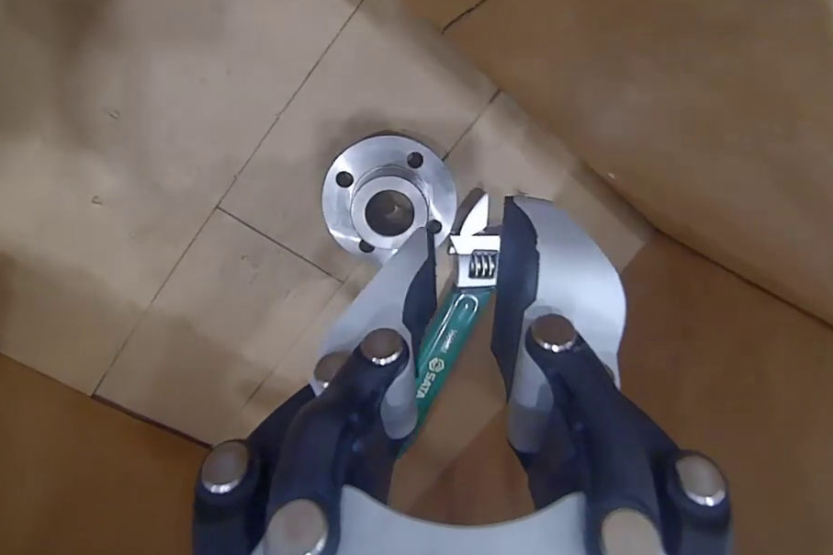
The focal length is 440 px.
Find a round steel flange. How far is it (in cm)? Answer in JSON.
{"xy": [389, 204], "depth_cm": 18.2}
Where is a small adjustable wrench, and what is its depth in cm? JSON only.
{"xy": [453, 322], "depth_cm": 20.5}
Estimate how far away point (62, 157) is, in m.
0.161
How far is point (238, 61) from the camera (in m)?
0.163
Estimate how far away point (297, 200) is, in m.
0.187
